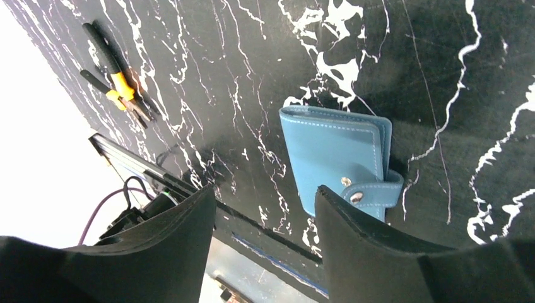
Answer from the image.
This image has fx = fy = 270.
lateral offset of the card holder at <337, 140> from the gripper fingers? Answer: right: 4.9cm
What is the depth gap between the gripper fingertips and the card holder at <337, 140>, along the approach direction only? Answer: 4.3cm
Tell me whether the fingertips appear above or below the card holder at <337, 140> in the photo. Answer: below
